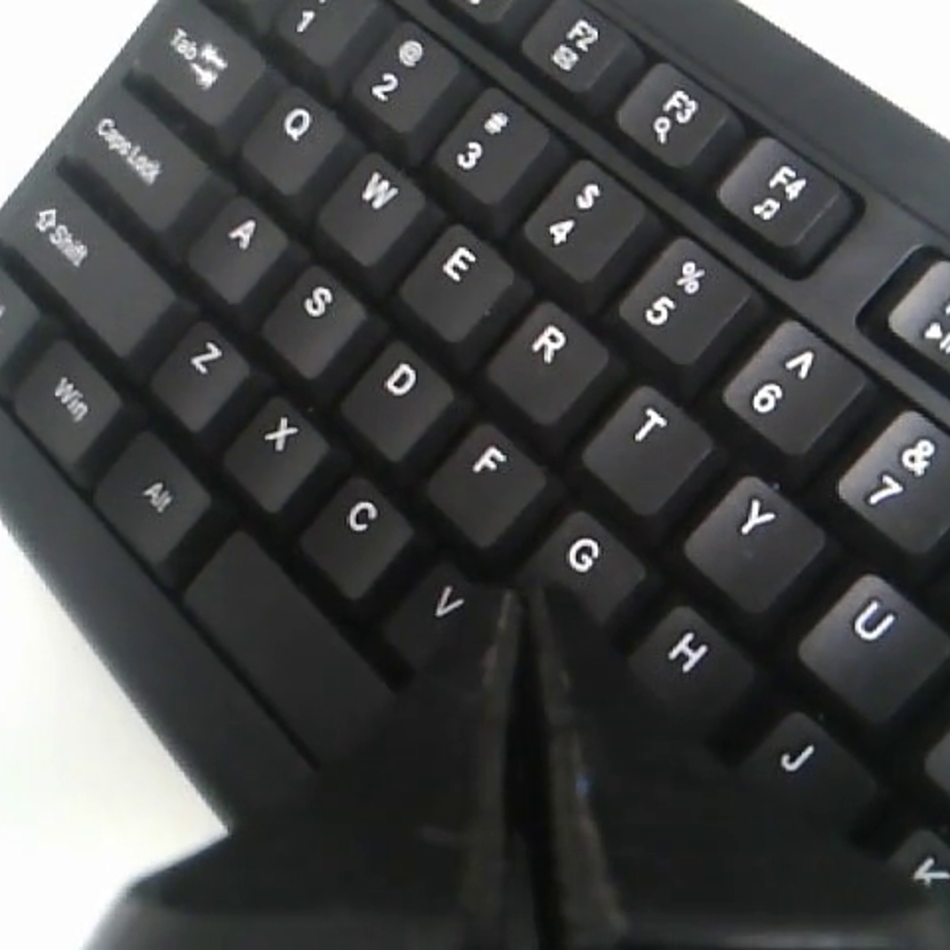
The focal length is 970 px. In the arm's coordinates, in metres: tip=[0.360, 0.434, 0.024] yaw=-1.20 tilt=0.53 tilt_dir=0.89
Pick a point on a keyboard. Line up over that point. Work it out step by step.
Keyboard: at (379, 307)
Going straight down, the gripper lands at: (553, 690)
Gap right in the image ≈ -0.030 m
Gap up in the image ≈ 0.057 m
Image right, in the arm's axes = (cos(yaw), sin(yaw)) = (cos(-1.20), sin(-1.20)) = (0.362, -0.932)
Image up, in the arm's axes = (-sin(yaw), cos(yaw)) = (0.932, 0.362)
Move = gap right · image right + gap up · image up = -0.030 · (0.362, -0.932) + 0.057 · (0.932, 0.362) = (0.042, 0.049) m
Goal = tip + move = (0.360, 0.434) + (0.042, 0.049) = (0.402, 0.483) m
Distance to move = √(0.042² + 0.049²) = 0.065 m
Already lined up (within 0.02 m)? 0.065 ≥ 0.02, so no
